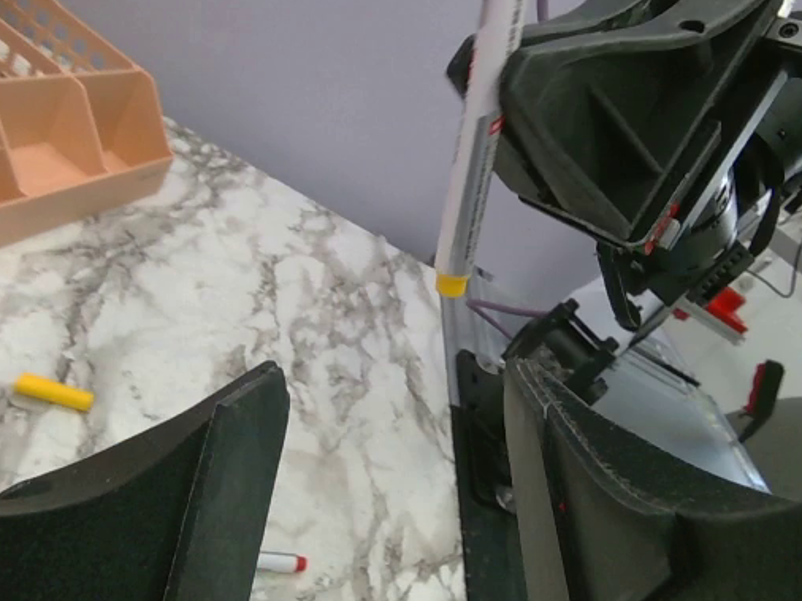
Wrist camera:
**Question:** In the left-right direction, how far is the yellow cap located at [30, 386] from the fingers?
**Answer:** left 21.7 cm

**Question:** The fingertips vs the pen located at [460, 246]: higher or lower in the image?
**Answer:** lower

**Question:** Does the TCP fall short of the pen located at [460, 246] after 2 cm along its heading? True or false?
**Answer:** true

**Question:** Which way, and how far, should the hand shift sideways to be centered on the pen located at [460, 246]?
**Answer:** right 1.8 cm

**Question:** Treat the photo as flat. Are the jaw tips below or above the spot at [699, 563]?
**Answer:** above

